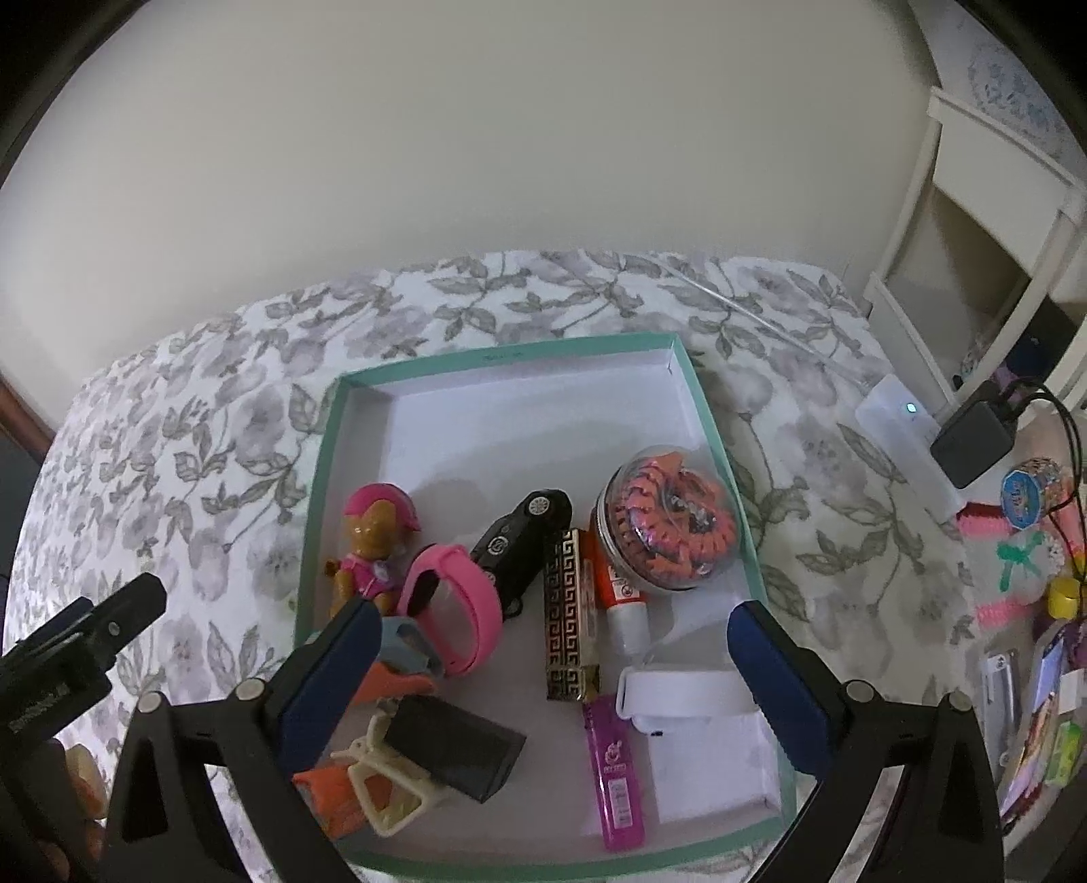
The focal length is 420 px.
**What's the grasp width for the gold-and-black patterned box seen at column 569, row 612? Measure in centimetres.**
about 2.4 centimetres

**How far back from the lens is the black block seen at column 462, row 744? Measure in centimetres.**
about 13.9 centimetres

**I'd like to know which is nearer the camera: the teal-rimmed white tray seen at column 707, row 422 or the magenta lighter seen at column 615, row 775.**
the magenta lighter

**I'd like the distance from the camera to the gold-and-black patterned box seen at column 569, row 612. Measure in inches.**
about 7.1 inches

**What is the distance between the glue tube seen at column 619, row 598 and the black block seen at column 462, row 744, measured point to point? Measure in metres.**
about 0.095 metres

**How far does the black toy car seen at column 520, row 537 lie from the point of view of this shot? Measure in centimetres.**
about 19.2 centimetres

